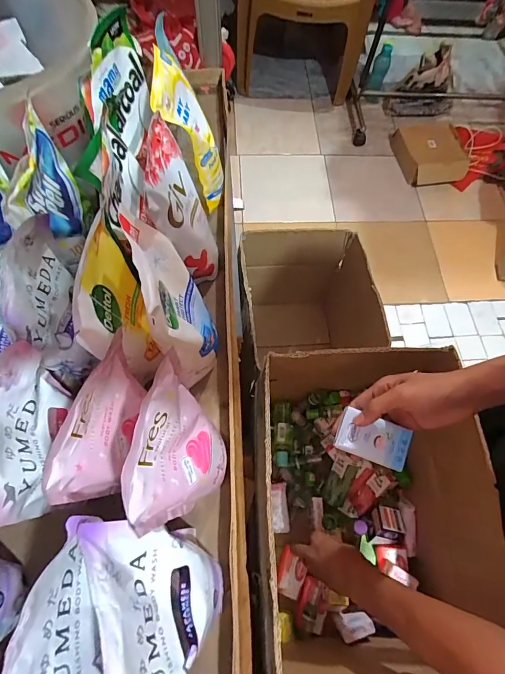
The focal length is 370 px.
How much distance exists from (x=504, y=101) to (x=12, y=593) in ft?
8.699

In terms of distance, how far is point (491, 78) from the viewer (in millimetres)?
1962

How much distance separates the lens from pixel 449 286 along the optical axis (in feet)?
6.016

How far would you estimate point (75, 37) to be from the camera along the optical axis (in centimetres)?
52.8

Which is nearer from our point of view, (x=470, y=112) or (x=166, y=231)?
(x=166, y=231)

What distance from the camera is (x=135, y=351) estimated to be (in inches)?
15.54

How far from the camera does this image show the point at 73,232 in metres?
0.409

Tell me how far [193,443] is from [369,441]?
0.215 meters

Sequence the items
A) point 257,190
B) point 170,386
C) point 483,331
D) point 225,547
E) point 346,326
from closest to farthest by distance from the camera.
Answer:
point 170,386 < point 225,547 < point 346,326 < point 483,331 < point 257,190

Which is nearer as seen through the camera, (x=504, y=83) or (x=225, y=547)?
(x=225, y=547)

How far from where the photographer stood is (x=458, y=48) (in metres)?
2.064

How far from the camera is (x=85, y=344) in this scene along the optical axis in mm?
312

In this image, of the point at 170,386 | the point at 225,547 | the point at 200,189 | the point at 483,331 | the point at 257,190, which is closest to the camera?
the point at 170,386

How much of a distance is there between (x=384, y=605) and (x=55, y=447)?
1.320ft

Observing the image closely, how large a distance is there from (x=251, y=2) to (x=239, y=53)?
199 mm

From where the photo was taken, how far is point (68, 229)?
40.3 centimetres

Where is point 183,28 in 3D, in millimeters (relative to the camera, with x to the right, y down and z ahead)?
(-211, -946, 1146)

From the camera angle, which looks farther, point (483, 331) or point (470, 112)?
point (470, 112)

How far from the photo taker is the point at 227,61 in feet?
4.201

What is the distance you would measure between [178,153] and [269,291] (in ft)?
2.120

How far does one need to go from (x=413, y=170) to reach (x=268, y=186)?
2.117ft

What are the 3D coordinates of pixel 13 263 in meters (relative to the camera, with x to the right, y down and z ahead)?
(-0.208, -0.064, 0.325)

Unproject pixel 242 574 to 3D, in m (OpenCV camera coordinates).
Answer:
(-0.010, 0.234, 0.368)
